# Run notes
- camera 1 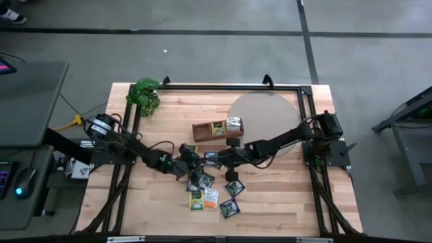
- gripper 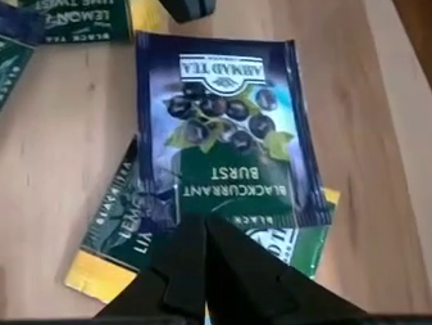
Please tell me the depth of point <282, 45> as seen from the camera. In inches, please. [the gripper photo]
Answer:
About 6.8 in.
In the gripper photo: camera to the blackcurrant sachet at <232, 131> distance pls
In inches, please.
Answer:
About 5.9 in.
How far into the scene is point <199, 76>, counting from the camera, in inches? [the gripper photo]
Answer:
About 6.1 in.
